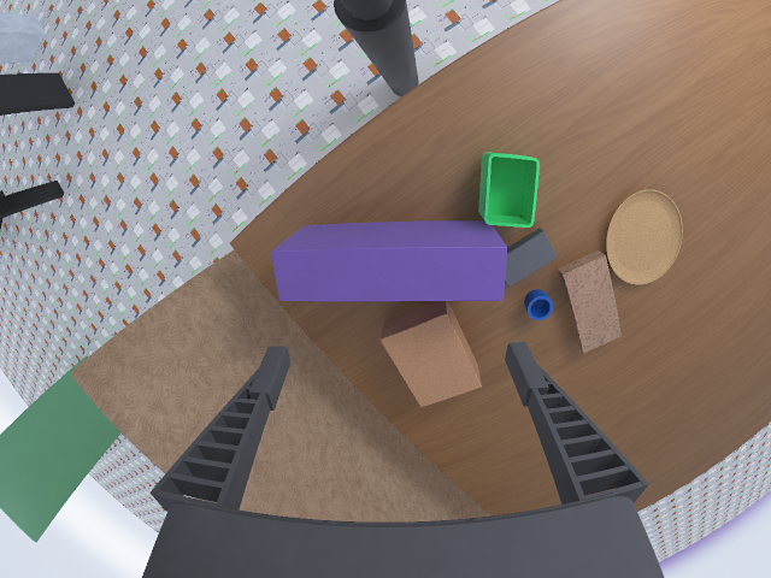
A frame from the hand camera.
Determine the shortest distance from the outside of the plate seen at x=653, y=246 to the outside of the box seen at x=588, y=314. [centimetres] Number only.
0.8
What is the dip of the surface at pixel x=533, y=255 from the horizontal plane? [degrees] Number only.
0
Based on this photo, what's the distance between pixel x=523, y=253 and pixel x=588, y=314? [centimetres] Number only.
14.5
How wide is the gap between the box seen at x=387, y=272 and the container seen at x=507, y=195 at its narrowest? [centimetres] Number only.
0.6
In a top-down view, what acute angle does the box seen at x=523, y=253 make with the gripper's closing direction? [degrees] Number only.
35
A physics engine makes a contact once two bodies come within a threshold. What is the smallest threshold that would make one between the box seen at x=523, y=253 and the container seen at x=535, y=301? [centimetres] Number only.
3.1
